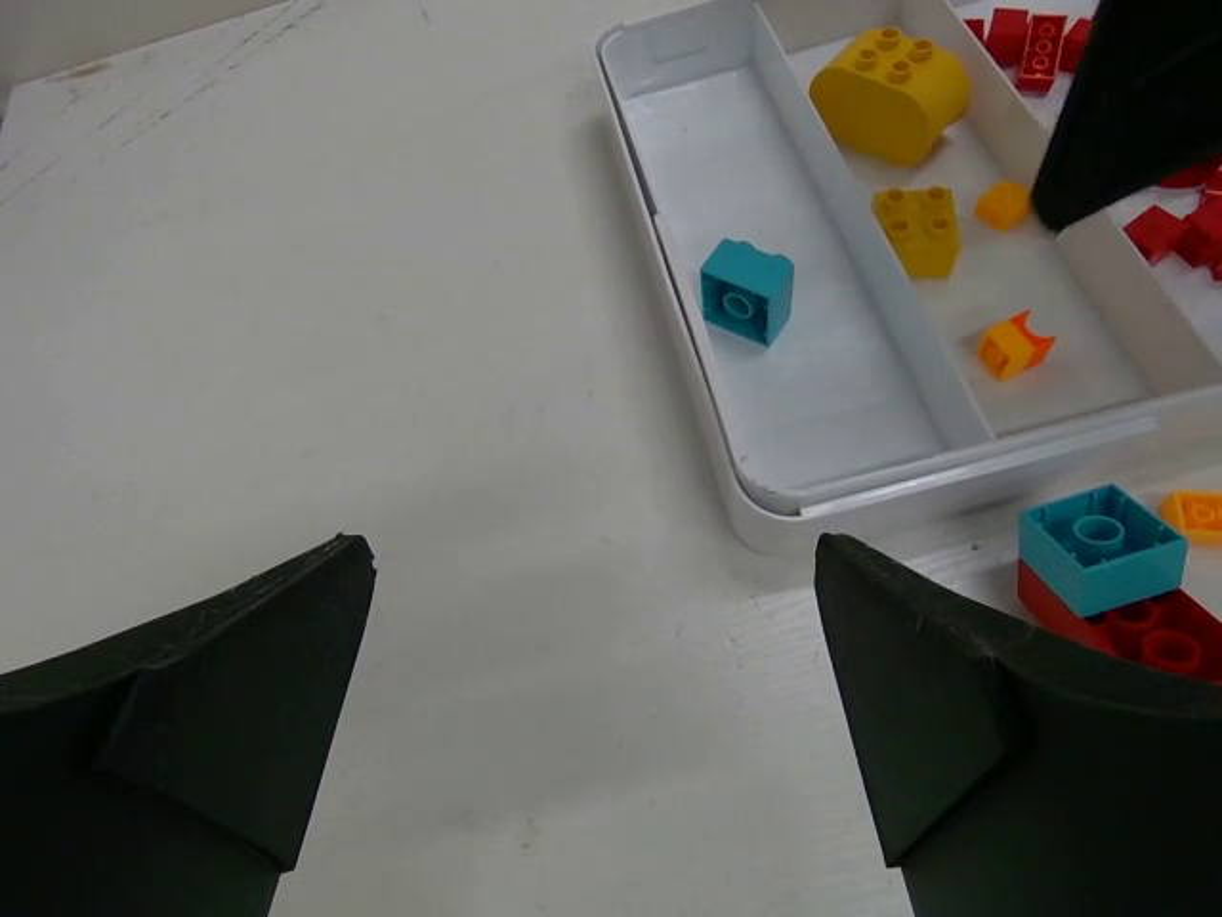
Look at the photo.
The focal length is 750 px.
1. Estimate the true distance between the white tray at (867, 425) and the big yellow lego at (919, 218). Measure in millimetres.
91 millimetres
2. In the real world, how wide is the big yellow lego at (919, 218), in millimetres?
28 millimetres
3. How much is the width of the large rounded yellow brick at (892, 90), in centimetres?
5.6 centimetres
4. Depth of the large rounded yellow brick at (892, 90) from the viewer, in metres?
0.313 metres
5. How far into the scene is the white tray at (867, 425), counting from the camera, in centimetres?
28.3 centimetres
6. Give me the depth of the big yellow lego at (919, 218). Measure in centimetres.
30.1 centimetres
